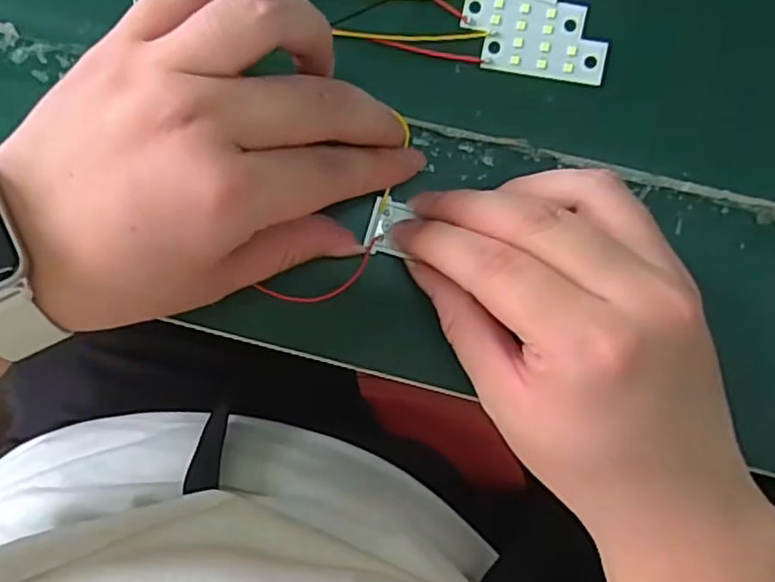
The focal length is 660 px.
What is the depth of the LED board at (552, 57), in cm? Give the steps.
Endpoints: (482, 46), (605, 65)
Real size ≈ 4.8 cm
Size in pixels = sqrt((605 - 482)^2 + (65 - 46)^2) = 124 px
Distance from the camera = focal length * real size / size in pixels = 660 * 4.8 / 124 = 25.5 cm
